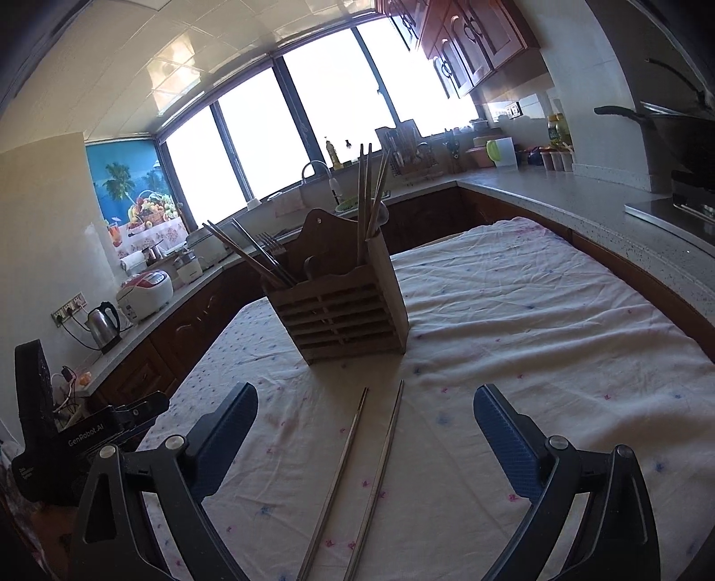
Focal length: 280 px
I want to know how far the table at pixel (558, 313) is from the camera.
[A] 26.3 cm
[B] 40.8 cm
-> A
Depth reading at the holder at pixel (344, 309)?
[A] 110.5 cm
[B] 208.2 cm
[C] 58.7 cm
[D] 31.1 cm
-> D
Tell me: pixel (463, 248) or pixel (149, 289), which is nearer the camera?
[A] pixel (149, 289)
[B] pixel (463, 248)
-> B
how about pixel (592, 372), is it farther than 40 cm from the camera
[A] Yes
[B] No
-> B
